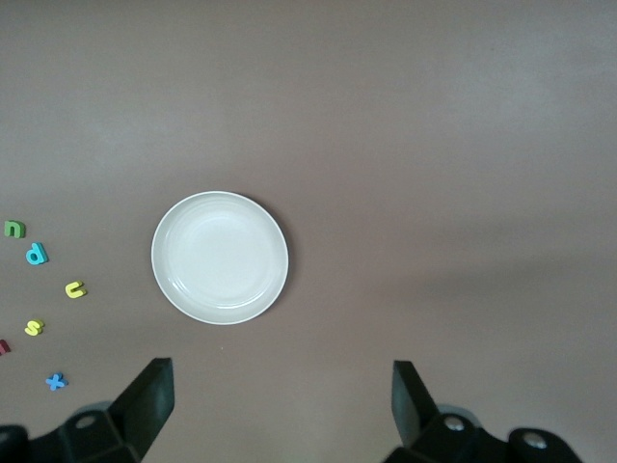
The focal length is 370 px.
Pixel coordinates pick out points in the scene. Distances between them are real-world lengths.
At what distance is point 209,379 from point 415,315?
1.126ft

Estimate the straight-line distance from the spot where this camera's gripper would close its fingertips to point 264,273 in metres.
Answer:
0.396

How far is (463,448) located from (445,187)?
48.0 cm

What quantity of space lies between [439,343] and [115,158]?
559 mm

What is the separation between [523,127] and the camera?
51.5cm

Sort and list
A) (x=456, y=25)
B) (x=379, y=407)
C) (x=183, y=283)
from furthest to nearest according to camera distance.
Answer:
1. (x=379, y=407)
2. (x=183, y=283)
3. (x=456, y=25)

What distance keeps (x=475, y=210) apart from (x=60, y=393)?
0.721m

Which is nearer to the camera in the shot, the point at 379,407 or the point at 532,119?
the point at 532,119

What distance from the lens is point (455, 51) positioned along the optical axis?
0.499 m

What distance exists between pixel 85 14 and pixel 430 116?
491 millimetres

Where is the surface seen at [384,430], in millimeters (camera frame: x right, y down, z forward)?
(120, 324, 607)

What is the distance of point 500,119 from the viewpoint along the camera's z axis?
0.514 meters

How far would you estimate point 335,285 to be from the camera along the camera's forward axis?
56.4cm

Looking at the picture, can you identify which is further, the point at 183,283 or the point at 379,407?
the point at 379,407

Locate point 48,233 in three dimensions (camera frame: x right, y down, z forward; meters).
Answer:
(-0.398, 0.001, 0.561)

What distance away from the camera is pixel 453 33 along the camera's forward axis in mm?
495

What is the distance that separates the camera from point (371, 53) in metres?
0.502

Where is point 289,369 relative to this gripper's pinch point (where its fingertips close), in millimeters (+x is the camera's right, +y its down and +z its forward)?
(-23, 158, 428)

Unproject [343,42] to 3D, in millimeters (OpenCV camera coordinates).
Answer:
(44, -256, 501)

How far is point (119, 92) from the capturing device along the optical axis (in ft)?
1.704

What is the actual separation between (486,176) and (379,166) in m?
0.153

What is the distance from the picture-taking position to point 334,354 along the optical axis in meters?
0.584

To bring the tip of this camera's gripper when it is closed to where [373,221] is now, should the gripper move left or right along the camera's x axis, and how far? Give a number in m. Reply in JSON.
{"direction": "right", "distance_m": 0.102}

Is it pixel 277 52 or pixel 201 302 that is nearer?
pixel 277 52

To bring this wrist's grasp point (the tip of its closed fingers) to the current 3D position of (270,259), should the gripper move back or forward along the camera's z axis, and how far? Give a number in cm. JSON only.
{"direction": "forward", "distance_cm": 38.6}

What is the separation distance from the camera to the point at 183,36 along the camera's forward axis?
0.504 metres

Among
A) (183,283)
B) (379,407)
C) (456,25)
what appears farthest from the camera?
(379,407)
